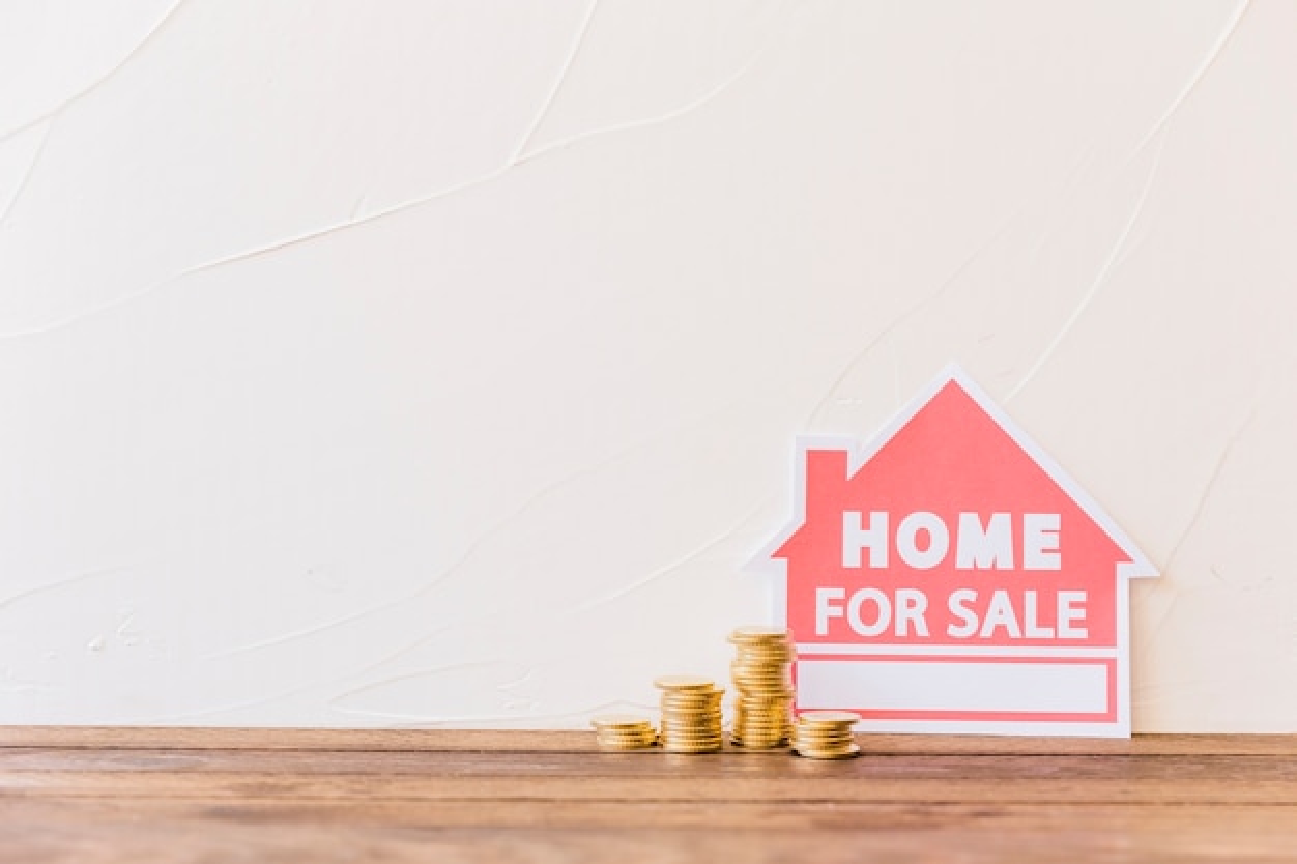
<question>Please tell me the depth of the stack of gold coins seen at x=761, y=686 as seen from the camera. (Unit: millimetres) Number only.</question>
<answer>753</answer>
<question>What is the distance between the camera and the paper house cutout (millimetres)? Number only.</question>
<answer>780</answer>
<question>How far away from the viewer does pixel x=1175, y=651 sit (millimetres)? Number only.</question>
<answer>783</answer>
